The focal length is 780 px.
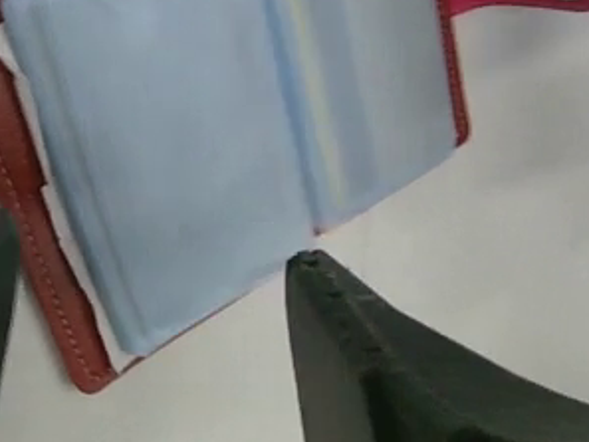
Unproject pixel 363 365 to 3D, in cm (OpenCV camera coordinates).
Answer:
(0.8, 1.6, 9.1)

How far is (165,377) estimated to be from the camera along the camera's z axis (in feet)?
0.700

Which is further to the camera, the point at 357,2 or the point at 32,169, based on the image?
the point at 357,2

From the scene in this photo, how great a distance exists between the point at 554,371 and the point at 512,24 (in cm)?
16.3

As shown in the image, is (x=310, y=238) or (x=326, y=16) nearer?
(x=326, y=16)

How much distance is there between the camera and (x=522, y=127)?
1.011 ft

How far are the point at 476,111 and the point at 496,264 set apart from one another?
0.065m

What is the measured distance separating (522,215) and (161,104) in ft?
0.606

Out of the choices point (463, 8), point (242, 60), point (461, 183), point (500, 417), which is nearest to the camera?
point (500, 417)

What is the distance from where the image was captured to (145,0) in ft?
0.569

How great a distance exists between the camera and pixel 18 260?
160 millimetres

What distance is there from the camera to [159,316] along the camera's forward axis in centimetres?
20.0

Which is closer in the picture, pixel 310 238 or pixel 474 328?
pixel 310 238

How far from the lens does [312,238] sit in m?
0.236

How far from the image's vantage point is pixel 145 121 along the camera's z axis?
0.599ft

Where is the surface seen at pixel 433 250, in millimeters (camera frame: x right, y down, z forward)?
(48, 10, 286)

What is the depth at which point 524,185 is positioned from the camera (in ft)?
1.043

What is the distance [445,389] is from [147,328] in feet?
0.416

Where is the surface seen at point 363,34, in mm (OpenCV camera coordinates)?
(20, -54, 228)

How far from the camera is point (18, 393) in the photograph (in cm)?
18.3

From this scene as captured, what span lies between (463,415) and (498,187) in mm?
241

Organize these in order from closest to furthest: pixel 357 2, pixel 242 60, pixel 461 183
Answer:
pixel 242 60 < pixel 357 2 < pixel 461 183

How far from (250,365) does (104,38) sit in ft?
0.365
